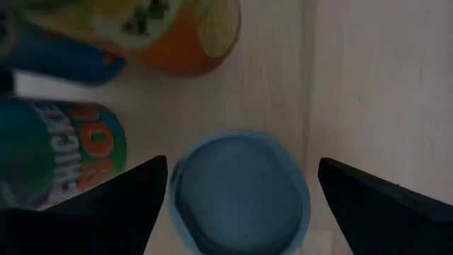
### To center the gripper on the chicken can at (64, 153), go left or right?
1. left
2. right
1

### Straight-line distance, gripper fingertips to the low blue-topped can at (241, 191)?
0.011 meters

